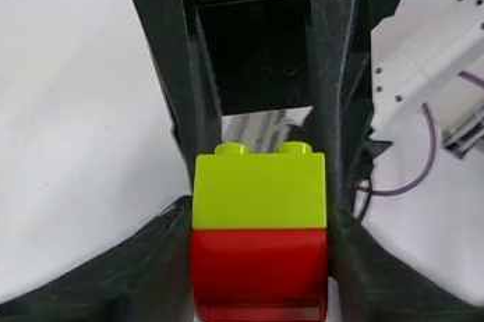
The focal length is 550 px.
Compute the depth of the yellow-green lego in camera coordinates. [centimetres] Around 13.1 cm
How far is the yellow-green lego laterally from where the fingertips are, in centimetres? 0.3 cm to the left
